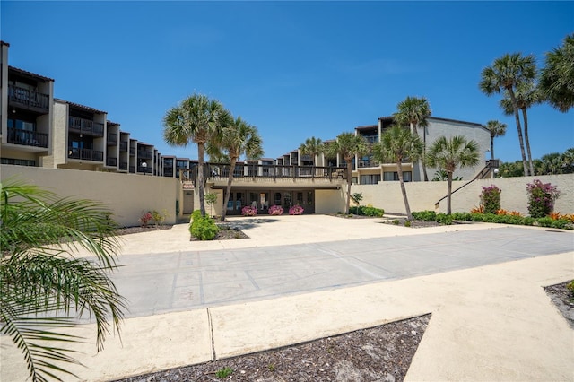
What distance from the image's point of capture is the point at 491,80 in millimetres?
23531

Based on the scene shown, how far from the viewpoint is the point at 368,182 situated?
1490 inches

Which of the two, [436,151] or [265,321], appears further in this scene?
[436,151]

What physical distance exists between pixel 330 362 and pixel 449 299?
333 centimetres

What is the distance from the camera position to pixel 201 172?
15.7 m

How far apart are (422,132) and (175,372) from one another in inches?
1352

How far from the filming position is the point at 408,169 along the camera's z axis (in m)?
32.9

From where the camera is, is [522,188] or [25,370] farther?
[522,188]

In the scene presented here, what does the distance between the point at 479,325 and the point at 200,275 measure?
18.9ft

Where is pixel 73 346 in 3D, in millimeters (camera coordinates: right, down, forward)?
(-2876, 2101, 3674)

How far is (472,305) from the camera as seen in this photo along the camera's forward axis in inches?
199

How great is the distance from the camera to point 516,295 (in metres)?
5.55

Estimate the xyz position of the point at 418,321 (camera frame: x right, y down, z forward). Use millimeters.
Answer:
(2167, 2152, 4488)

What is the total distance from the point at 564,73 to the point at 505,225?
46.3 feet

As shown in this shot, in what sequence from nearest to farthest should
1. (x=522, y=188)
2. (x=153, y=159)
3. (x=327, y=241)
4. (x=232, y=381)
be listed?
(x=232, y=381) → (x=327, y=241) → (x=522, y=188) → (x=153, y=159)

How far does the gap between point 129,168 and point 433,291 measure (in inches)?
1745

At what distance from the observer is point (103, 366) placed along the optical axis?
325 cm

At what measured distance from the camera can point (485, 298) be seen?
17.8ft

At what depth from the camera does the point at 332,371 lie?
10.5 ft

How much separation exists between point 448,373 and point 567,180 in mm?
20917

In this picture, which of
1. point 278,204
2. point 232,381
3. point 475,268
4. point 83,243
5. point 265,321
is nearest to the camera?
point 83,243

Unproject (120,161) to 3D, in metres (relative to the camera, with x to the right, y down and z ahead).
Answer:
(-22.51, -3.94, 36.81)
